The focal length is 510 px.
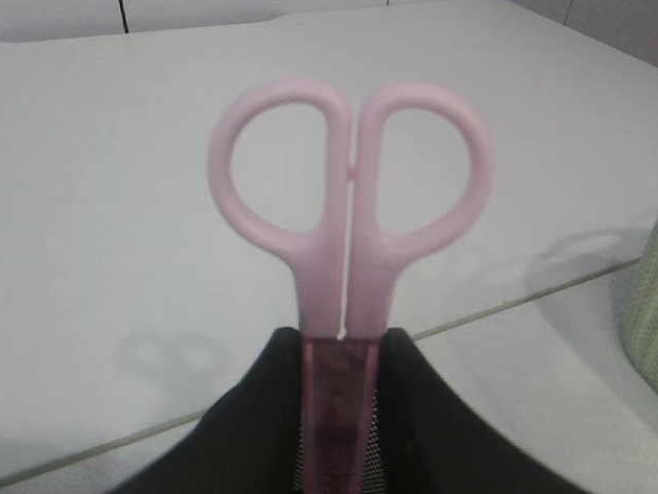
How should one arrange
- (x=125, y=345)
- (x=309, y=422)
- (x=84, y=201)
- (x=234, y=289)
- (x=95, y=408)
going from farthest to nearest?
(x=84, y=201) → (x=234, y=289) → (x=125, y=345) → (x=95, y=408) → (x=309, y=422)

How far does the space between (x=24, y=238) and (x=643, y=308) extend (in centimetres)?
38.7

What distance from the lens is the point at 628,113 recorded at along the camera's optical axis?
21.64 inches

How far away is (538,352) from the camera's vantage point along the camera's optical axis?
0.307 meters

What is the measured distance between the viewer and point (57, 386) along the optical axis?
0.274 meters

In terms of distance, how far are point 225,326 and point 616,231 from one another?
0.994 feet

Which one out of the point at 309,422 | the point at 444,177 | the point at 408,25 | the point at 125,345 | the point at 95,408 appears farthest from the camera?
the point at 408,25

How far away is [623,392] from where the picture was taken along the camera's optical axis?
0.290m

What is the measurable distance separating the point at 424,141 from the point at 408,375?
16.35 inches

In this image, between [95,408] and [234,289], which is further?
[234,289]

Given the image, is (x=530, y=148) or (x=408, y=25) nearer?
(x=530, y=148)

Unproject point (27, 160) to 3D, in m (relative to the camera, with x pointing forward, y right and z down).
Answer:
(0.428, -0.249, -0.072)

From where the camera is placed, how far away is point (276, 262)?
350 mm

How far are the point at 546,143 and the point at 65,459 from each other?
45.9cm

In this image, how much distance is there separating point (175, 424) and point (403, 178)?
268 millimetres

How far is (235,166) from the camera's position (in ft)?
1.432

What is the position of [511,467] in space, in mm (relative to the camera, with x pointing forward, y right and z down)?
(68, 24, 29)

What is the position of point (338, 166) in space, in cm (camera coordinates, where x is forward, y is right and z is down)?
(9.7, 0.2, -1.5)

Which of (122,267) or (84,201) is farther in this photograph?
(84,201)

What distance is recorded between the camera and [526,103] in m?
0.554

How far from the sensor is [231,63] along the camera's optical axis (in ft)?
1.953

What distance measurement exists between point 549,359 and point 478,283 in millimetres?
66

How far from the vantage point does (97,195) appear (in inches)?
15.63
